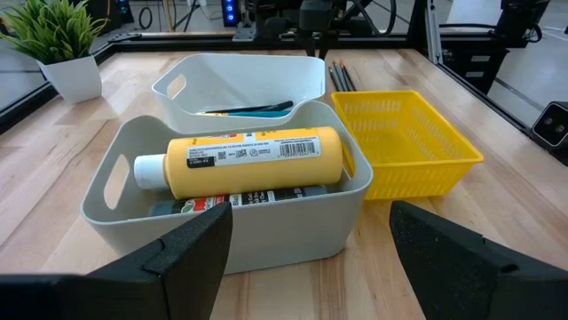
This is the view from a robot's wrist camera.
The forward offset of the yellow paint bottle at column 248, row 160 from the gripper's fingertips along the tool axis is 0.111 m.
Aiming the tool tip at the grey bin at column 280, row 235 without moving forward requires 0.014 m left and 0.064 m down.
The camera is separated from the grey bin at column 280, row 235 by 0.206 m.
